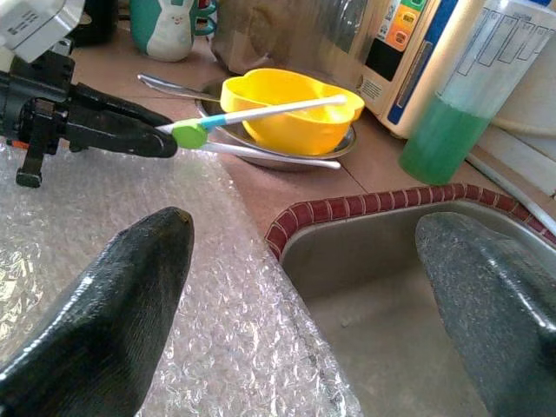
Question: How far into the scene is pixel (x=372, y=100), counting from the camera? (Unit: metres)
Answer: 0.43 m

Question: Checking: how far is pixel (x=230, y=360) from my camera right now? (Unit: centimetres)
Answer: 16 cm

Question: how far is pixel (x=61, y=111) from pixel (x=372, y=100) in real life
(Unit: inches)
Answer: 13 in

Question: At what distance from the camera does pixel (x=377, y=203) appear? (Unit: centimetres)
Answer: 33 cm

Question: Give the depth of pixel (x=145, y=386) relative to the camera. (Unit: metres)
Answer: 0.07 m

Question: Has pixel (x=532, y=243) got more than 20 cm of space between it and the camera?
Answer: Yes

